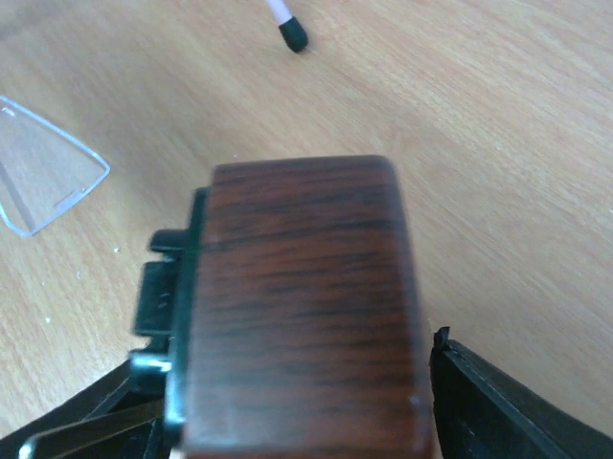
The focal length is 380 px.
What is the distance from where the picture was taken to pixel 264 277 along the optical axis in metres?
0.063

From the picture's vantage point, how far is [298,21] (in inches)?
12.69

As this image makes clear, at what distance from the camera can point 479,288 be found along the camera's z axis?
23.5cm

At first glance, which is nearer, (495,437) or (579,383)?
(495,437)

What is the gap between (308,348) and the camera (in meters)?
0.058

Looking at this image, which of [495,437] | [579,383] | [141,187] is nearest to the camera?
[495,437]

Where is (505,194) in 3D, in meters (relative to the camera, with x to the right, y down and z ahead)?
(0.141, -0.023, 0.262)

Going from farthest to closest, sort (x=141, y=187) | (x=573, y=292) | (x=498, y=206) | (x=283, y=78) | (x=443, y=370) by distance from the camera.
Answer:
(x=283, y=78) > (x=141, y=187) > (x=498, y=206) > (x=573, y=292) > (x=443, y=370)

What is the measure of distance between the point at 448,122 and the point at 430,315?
0.153 metres

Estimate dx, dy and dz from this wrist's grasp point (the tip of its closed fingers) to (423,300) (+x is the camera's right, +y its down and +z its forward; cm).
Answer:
(7.4, 1.2, 13.9)

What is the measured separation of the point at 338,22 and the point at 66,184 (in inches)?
10.92

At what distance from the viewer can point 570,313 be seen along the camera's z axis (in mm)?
224

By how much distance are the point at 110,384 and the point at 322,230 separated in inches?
1.88

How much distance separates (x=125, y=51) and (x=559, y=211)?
39.4 cm

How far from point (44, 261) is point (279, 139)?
0.194 metres

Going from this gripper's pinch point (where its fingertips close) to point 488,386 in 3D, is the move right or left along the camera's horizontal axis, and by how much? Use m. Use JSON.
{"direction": "right", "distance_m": 0.032}

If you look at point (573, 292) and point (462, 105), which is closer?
point (573, 292)

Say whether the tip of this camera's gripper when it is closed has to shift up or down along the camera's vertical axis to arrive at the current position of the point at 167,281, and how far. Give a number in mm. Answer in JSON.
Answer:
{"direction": "up", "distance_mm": 23}

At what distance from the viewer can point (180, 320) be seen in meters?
0.061

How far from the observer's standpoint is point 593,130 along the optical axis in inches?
10.97

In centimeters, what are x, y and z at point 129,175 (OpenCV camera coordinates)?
(-13.7, -4.0, 29.4)

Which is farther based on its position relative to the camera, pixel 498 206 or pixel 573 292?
pixel 498 206

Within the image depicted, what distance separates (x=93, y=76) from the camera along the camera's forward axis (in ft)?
1.136

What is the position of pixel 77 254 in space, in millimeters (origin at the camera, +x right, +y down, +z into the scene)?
(-162, 20, 268)

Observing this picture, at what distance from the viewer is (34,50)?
0.370 meters

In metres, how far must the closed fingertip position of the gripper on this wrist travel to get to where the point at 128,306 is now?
0.193

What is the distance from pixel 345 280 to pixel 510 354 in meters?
0.202
